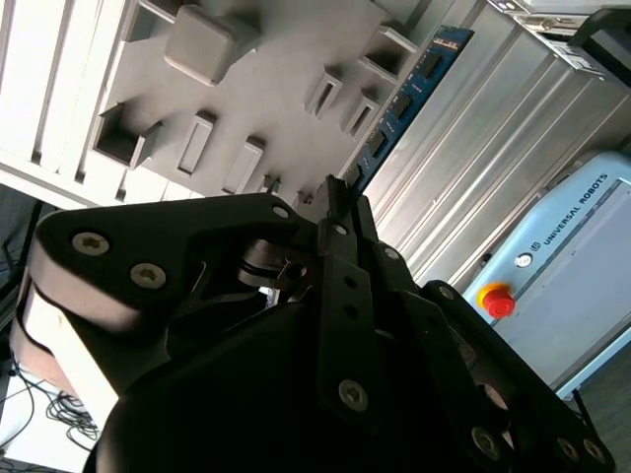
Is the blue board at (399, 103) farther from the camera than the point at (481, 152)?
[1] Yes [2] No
2
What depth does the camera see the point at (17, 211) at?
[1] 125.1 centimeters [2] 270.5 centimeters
1
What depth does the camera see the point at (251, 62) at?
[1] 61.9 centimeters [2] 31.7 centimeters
2
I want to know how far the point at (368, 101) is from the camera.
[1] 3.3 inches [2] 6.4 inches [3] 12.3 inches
3
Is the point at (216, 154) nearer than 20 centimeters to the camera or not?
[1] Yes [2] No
2
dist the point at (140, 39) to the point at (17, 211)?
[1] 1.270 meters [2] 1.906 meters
1
